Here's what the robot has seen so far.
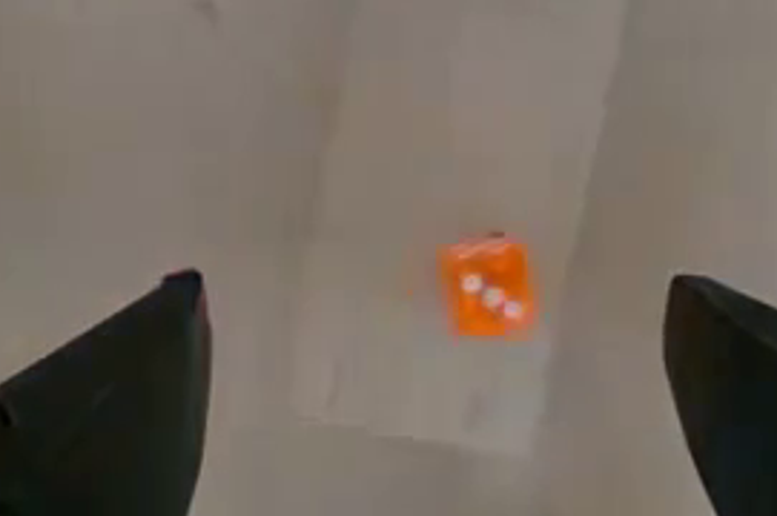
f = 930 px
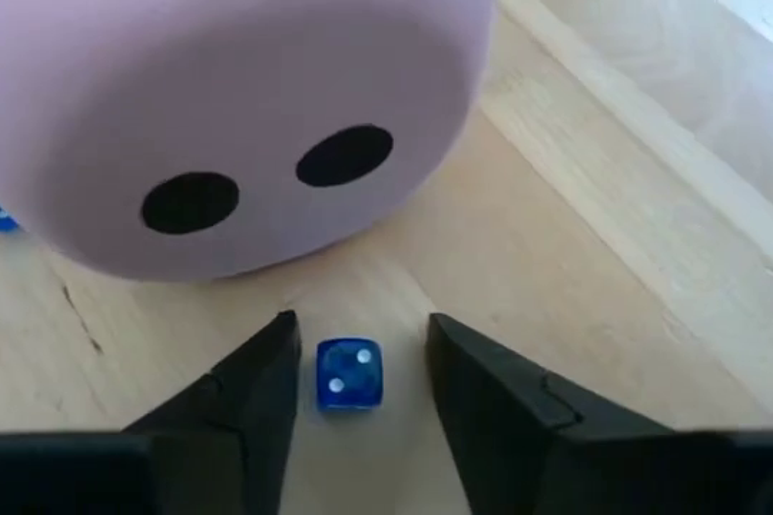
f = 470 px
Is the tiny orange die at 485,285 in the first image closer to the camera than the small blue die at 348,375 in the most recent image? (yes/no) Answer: no
